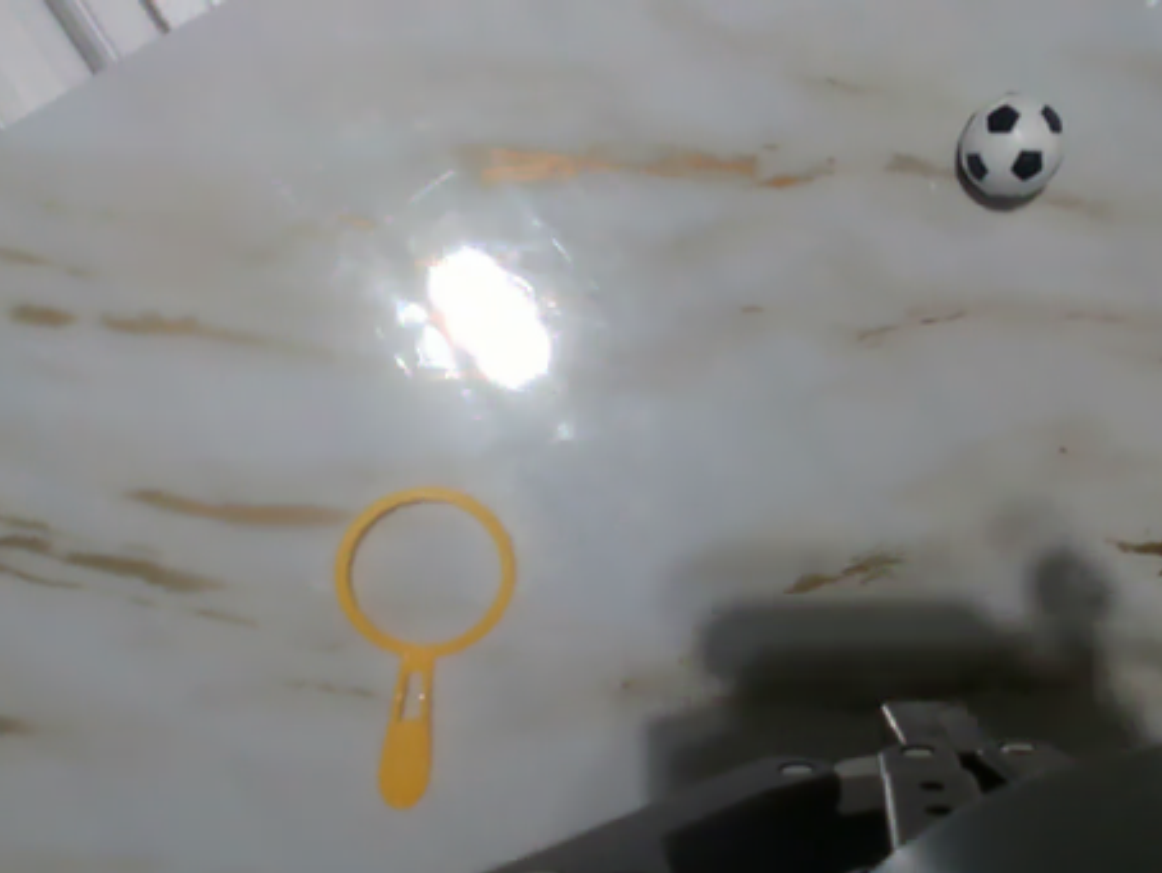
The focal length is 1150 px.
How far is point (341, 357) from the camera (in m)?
0.401
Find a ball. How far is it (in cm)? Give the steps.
Pixel: (1009, 149)
Edge pixels: (1009, 96), (1009, 200)
Span in the image = 200 - 96 = 104 px
Actual span ≈ 3.5 cm
Depth = focal length · actual span / span in the image = 1150 · 3.5 / 104 = 38.7 cm
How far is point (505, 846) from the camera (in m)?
0.410
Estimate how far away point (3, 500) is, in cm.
38.9
